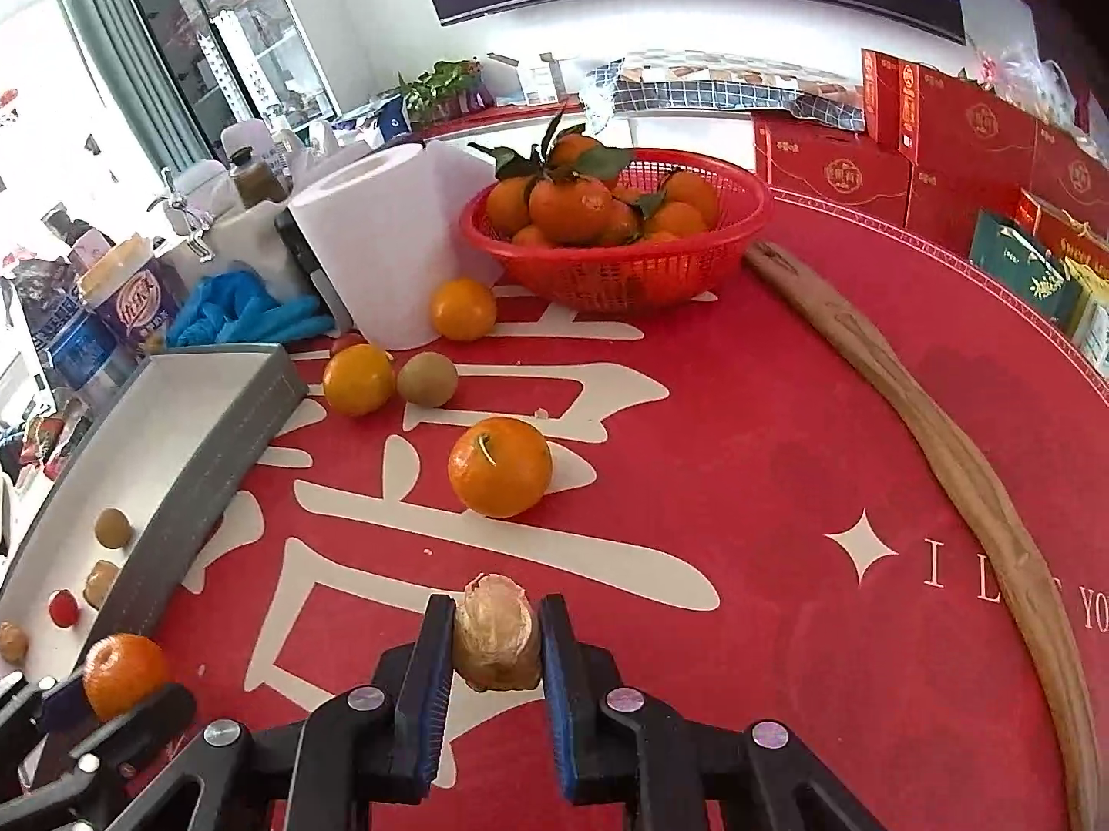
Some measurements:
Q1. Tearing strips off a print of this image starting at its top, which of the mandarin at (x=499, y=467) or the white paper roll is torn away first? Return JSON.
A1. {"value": "the white paper roll"}

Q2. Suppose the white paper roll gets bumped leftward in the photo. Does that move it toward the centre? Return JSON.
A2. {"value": "no"}

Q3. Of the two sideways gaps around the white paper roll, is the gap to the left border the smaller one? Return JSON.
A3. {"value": "yes"}

